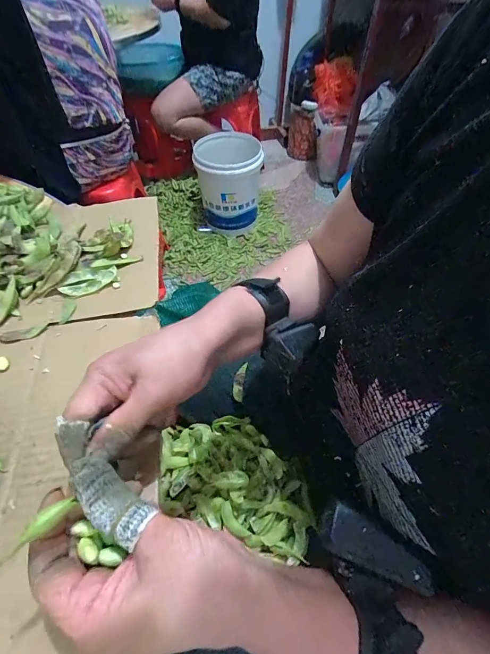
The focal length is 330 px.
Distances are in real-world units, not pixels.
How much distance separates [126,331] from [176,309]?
1.924ft

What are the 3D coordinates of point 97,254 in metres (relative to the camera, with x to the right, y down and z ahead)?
(-0.184, -0.090, 0.413)

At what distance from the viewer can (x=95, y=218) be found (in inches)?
18.83

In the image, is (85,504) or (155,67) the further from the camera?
(155,67)

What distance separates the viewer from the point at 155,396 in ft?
0.728

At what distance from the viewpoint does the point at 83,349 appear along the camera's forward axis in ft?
1.100

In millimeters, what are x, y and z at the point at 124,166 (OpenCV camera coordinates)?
(-391, -522, 1078)

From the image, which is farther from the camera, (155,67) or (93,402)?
(155,67)

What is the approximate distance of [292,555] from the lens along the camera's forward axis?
1.297 feet

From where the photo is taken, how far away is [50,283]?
1.228 feet

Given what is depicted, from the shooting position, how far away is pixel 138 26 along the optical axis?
3.912 feet

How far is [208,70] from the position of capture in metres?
1.396

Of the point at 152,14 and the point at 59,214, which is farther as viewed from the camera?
the point at 152,14

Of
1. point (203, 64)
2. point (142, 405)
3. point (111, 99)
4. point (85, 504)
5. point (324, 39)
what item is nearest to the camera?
point (85, 504)

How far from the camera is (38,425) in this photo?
284mm

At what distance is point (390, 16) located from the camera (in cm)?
142.3

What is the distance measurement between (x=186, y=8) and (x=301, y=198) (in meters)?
0.908

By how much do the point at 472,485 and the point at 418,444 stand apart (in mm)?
91

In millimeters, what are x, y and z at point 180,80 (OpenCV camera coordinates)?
(-273, -1043, 1404)

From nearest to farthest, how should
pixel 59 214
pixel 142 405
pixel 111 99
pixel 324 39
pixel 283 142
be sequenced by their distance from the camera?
pixel 142 405 → pixel 59 214 → pixel 111 99 → pixel 324 39 → pixel 283 142

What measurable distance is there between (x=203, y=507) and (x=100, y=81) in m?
1.024

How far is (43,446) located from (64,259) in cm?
21.2

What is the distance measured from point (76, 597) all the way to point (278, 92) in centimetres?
242.9
